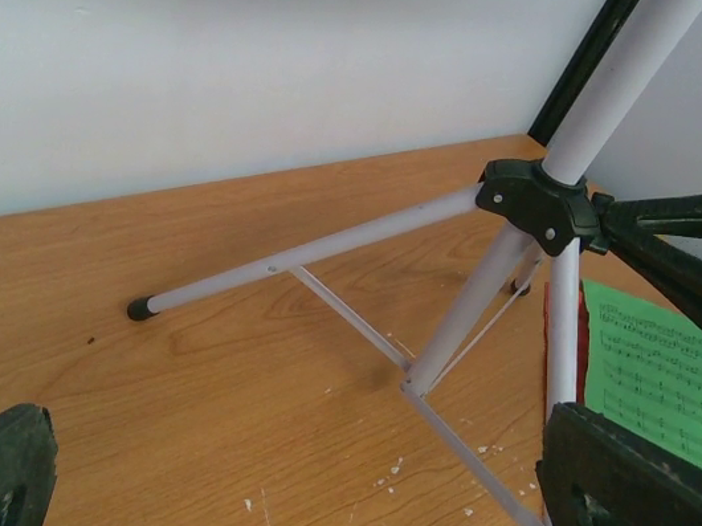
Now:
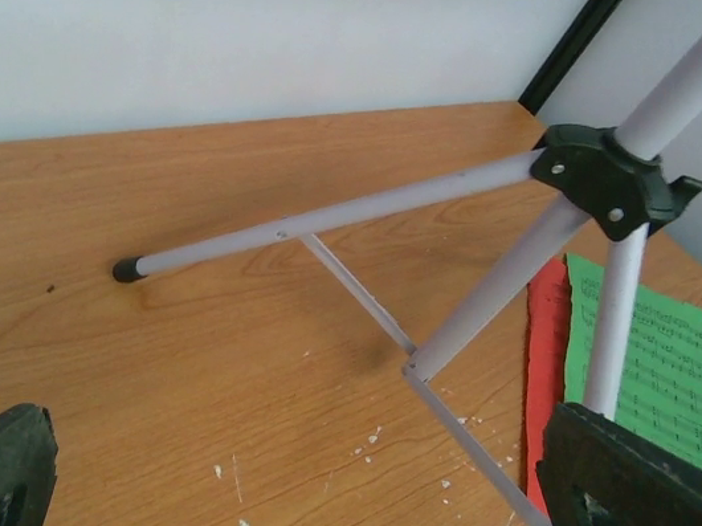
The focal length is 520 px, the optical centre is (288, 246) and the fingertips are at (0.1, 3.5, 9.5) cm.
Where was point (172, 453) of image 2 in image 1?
[205, 489]
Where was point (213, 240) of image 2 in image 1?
[216, 277]
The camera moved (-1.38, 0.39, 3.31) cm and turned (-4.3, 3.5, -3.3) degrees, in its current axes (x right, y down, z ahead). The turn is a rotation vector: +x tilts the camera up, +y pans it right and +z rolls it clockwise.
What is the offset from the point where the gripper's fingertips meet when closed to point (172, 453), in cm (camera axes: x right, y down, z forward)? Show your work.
Same point in image 1: (205, 489)
Lens distortion: small
Corrected for the turn = (205, 489) rotated by (4.3, -3.5, 3.3) degrees = (163, 440)
Parallax in y = 440 - 453 = -13 px
Pixels from centre = 440 - 246 = 194 px
Depth = (focal length × move down - pixels from centre × move ahead) / parallax = (520 × 0.39 - 194 × 3.31) / (-13) = (202.8 - 642.14) / (-13) = -439.34 / (-13) = 33.8 cm
Right of the camera ≈ -7.6 cm
Down from the camera ≈ 13.6 cm
Offset = (right, down, depth) - fingertips = (-7.6, 13.6, 33.8) - (0.1, 3.5, 9.5) = (-7.7, 10.1, 24.3) cm
Between the fingers? no
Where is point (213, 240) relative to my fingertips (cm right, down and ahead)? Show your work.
Same point in image 1: (216, 277)
Lens distortion: too large to triangulate
Depth by eye ≈ 35.1 cm
Right of the camera = (x - centre x) × depth / focal length = (213 - 288) × 35.1 / 520 = -5.1 cm
Down from the camera = (y - centre y) × depth / focal length = (240 - 246) × 35.1 / 520 = -0.4 cm
Offset = (right, down, depth) - fingertips = (-5.1, -0.4, 35.1) - (0.1, 3.5, 9.5) = (-5.2, -3.9, 25.6) cm
Between the fingers? no
